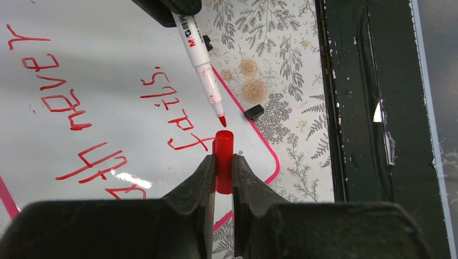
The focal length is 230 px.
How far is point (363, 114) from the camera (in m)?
0.349
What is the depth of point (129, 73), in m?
0.291
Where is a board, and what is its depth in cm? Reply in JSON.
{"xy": [110, 122], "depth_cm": 25.2}
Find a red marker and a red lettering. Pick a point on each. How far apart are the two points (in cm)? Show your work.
Red marker: pixel (223, 142), depth ≈ 13.6 cm
Red lettering: pixel (22, 38), depth ≈ 24.7 cm
Gap in the image plane ≈ 24.3 cm
Depth gap = 24.7 − 13.6 = 11.1 cm
Distance = √(gap in the image plane² + depth gap²) = √(24.3² + 11.1²) = 26.7 cm
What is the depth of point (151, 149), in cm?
26.1
